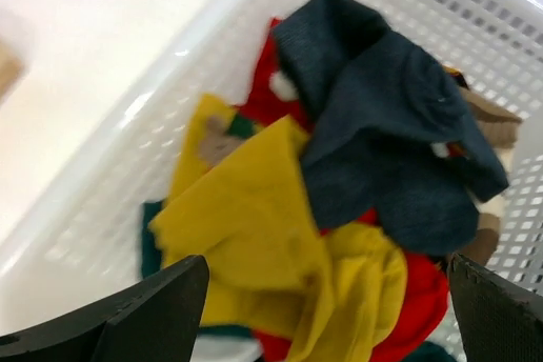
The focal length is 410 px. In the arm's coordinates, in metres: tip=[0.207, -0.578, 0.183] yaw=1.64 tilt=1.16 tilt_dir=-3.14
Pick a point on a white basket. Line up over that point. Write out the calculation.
White basket: pixel (524, 48)
Where the gripper would land: (311, 280)
Error right in the picture ≈ 0.153 m
Error up in the picture ≈ 0.167 m
Picture right, in the arm's axes = (cos(yaw), sin(yaw)) = (cos(1.64), sin(1.64)) = (-0.069, 0.998)
Picture up, in the arm's axes = (-sin(yaw), cos(yaw)) = (-0.998, -0.069)
Move = error right · picture right + error up · picture up = 0.153 · (-0.069, 0.998) + 0.167 · (-0.998, -0.069) = (-0.177, 0.141) m
Target = tip + move = (0.207, -0.578) + (-0.177, 0.141) = (0.030, -0.437) m
Length of the move = √((-0.177)² + 0.141²) = 0.226 m
Lined up before moving (within 0.02 m)? 0.226 ≥ 0.02, so no
